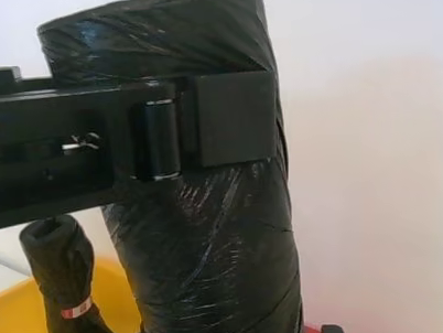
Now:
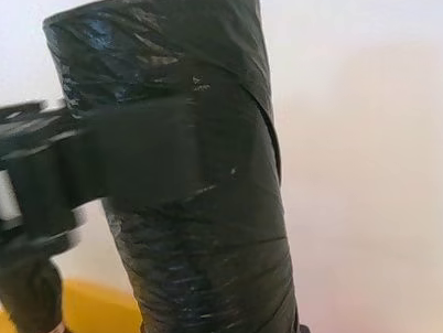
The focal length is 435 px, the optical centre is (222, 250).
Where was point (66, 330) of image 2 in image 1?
[93, 305]
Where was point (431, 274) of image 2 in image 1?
out of view
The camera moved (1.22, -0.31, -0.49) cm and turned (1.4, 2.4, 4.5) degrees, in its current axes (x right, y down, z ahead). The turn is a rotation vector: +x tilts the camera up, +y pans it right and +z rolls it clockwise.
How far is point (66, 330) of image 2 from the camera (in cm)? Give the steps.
Match in image 1: (93, 305)
Lens distortion: small
Corrected for the turn = (93, 305) rotated by (-1.4, -2.4, -4.5) degrees = (78, 327)
Shift in x = 78 - 66 = 12 px
Pixels from centre = 78 - 222 = -144 px
Depth = (focal length * move right - pixels from centre * move ahead) / shift = (435 * 1.22 - (-144) * (-0.49)) / 12 = (530.7 - 70.56) / 12 = 460.14 / 12 = 38.3 cm
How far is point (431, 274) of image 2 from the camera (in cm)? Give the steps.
Match in image 1: out of view, so can't triangulate
Depth: about 29.9 cm
